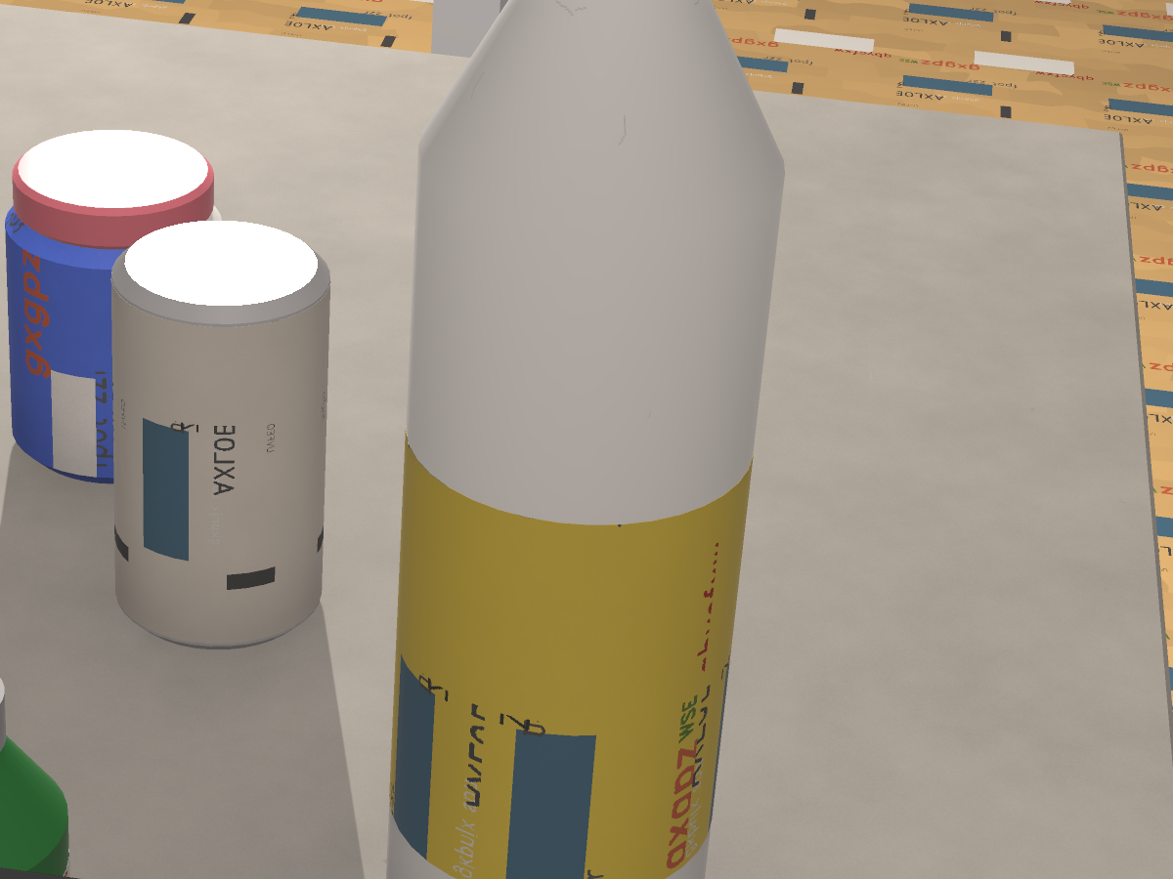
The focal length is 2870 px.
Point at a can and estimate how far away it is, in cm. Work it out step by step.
Location: (219, 432)
Edges: (220, 221), (220, 648)
Span in the image = 648 - 221 = 427 px
Physical span ~ 13.4 cm
Distance = focal length * physical span / span in the image = 2870 * 13.4 / 427 = 90.1 cm
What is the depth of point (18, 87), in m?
1.277
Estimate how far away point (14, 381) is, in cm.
98.4
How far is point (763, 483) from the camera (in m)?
1.019
